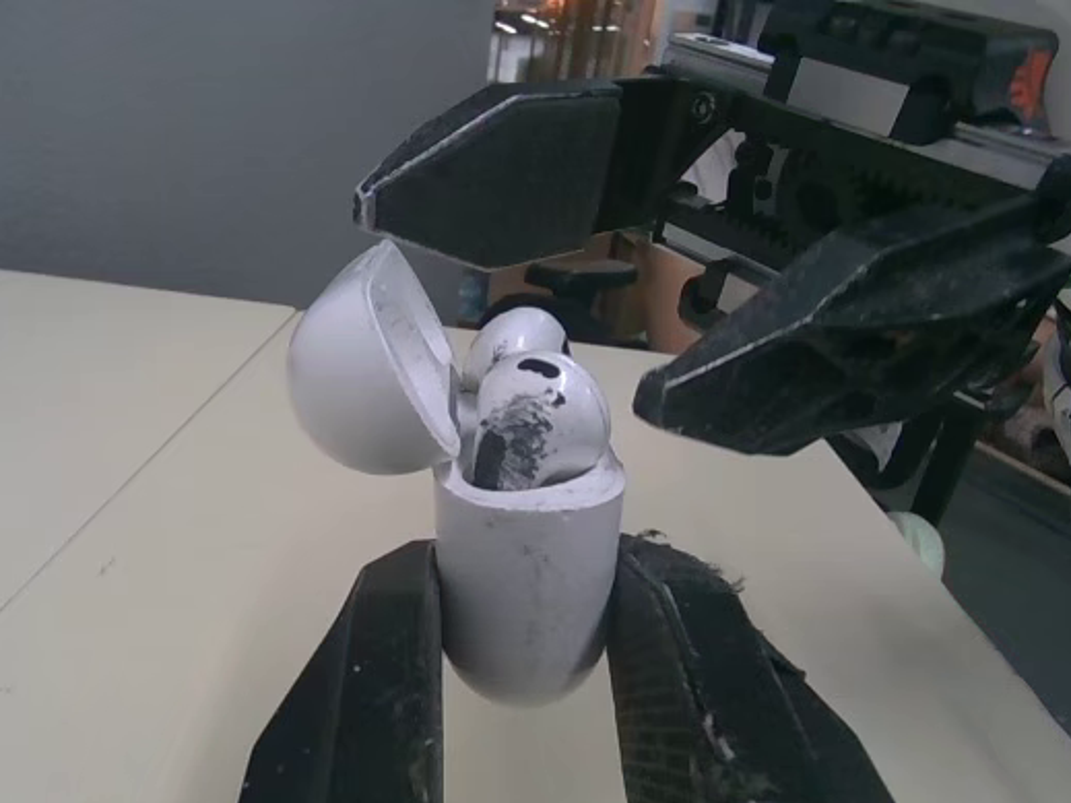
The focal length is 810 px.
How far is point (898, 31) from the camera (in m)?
0.121
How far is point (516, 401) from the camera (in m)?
0.079
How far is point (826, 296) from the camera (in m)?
0.094
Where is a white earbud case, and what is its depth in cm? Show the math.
Location: (523, 570)
Opposite edges: (349, 267), (596, 659)
Apparent size = sqrt((596 - 349)^2 + (659 - 267)^2) = 463 px
True size ≈ 4.8 cm
Distance from the camera = focal length * true size / apparent size = 810 * 4.8 / 463 = 8.4 cm
